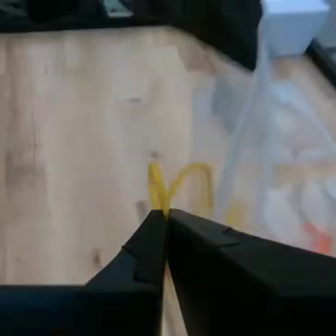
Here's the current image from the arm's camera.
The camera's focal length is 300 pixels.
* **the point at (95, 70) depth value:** 0.44 metres.
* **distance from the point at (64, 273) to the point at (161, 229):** 0.22 metres.
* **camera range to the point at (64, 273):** 0.27 metres.
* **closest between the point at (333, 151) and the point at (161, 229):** The point at (161, 229).
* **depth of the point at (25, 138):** 0.34 metres.
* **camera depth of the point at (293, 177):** 0.38 metres.
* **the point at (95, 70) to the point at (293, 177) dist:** 0.31 metres.
